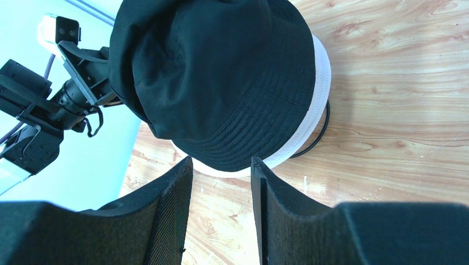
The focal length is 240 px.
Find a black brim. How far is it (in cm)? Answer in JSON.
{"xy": [262, 124], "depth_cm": 23.0}
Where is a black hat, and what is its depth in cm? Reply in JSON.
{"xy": [220, 66], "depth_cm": 20.8}
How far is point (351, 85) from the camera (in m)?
0.35
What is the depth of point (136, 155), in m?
0.85
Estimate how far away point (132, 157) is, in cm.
87.7
